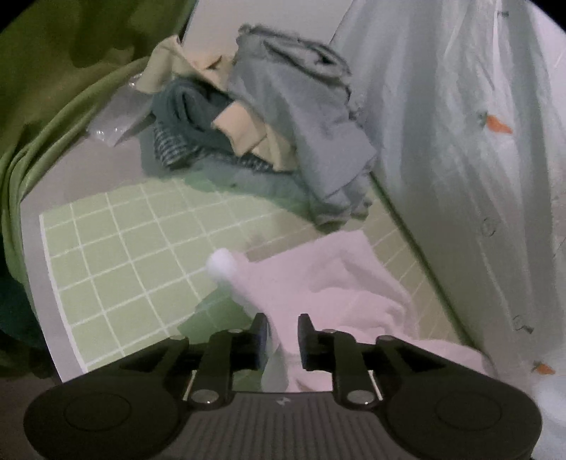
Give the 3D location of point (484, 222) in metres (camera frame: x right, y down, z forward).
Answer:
(0.355, -0.054, 0.375)

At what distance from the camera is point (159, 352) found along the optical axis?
8.1 centimetres

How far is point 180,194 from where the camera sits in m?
0.290

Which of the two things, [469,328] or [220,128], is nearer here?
[220,128]

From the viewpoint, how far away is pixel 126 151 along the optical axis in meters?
0.280

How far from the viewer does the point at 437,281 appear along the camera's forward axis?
0.494 m

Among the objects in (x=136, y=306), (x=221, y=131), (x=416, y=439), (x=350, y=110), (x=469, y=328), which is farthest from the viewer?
(x=469, y=328)

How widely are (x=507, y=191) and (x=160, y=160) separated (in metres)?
0.536

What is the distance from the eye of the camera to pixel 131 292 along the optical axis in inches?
8.23

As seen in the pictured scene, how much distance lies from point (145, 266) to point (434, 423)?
0.253 metres

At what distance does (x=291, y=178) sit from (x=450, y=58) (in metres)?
0.406

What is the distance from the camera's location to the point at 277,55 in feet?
0.862

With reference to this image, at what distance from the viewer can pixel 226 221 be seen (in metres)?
0.305

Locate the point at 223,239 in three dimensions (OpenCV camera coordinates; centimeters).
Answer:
(-7.1, -1.5, 29.2)

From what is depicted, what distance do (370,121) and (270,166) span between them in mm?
326

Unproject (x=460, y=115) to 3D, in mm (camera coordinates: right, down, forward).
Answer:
(312, -245, 352)

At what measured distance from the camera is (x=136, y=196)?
0.852 feet

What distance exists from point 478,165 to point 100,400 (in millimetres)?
526

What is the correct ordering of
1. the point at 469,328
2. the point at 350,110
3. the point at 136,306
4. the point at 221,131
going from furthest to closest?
the point at 469,328, the point at 350,110, the point at 221,131, the point at 136,306

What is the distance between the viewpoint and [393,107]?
46.1 centimetres

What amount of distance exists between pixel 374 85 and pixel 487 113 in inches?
10.40

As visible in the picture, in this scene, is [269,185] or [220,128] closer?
[220,128]

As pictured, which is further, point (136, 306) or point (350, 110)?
point (350, 110)
